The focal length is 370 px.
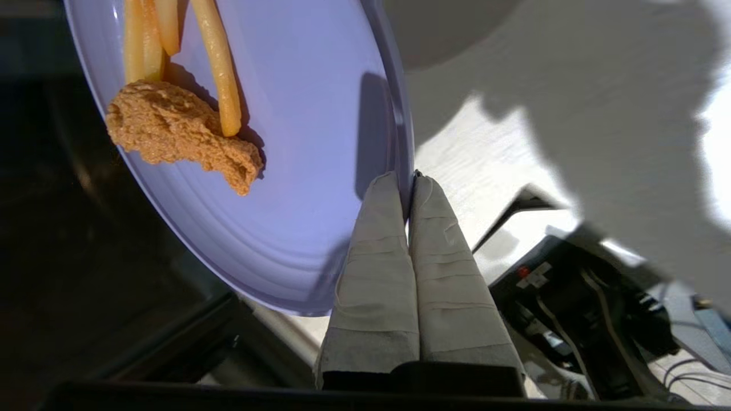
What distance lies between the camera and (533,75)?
8.17 inches

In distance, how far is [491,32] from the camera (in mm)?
208

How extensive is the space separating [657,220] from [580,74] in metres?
0.103

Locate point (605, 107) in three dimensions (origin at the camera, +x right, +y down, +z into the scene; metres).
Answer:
(0.134, -0.057, 0.205)

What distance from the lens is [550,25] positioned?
0.193 m

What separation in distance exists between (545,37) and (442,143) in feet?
0.286

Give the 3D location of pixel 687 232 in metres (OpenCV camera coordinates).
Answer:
(0.190, 0.015, 0.216)

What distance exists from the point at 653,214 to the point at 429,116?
0.150 metres

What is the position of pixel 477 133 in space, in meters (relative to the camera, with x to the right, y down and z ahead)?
(0.071, -0.048, 0.238)

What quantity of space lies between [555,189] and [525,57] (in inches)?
3.42

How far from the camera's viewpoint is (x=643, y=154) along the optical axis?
8.22 inches

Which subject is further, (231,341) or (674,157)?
(231,341)

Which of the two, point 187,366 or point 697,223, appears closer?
point 697,223

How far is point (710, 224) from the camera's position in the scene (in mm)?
208

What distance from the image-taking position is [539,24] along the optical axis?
0.640 ft

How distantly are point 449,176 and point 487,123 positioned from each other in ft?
0.155

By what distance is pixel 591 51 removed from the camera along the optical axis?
19.2 cm

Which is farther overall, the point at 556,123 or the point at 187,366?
the point at 187,366

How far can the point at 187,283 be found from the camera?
473mm

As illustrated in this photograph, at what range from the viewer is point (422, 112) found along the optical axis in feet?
0.830

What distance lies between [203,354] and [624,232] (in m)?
0.440
